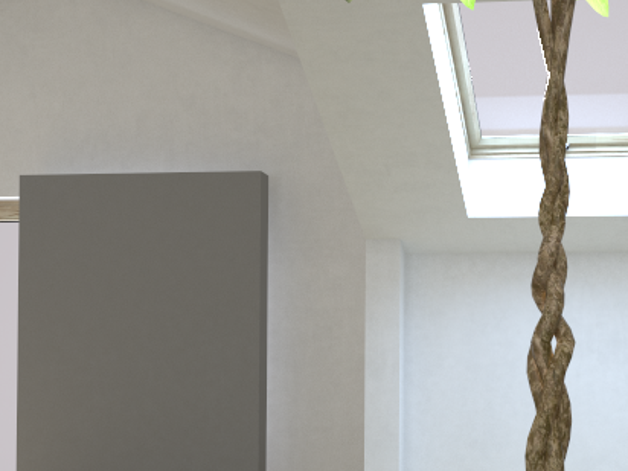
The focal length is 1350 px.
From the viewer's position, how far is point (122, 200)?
8860 millimetres

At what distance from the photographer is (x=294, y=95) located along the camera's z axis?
29.6 ft

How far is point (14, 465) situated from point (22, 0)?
3147 mm

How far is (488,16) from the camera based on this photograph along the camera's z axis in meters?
6.48

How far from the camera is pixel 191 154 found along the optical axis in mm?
9130

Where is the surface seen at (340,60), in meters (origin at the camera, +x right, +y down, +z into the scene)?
(0.13, -0.79, 6.25)

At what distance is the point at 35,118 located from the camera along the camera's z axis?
30.9 ft

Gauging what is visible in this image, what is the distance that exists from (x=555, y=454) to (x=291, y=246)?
24.1 feet

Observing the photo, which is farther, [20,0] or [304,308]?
[20,0]

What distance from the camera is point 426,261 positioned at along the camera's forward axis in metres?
7.83

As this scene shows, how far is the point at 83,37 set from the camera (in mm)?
9390

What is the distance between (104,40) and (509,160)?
3.26 metres

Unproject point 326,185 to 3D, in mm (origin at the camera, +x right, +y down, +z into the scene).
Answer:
(89, -322, 8900)

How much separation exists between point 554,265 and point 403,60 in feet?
15.3

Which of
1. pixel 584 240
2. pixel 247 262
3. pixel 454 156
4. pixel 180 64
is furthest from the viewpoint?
pixel 180 64

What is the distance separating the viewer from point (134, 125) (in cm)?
924

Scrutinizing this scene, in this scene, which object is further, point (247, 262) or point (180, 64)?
point (180, 64)

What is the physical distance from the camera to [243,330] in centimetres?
858

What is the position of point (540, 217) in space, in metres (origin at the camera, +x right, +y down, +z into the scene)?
(0.27, -0.02, 1.61)

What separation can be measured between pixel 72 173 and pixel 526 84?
11.8 ft

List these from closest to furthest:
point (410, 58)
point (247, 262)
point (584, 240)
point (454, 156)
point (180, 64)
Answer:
point (410, 58) → point (454, 156) → point (584, 240) → point (247, 262) → point (180, 64)

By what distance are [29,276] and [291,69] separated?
217cm

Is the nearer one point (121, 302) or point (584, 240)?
point (584, 240)
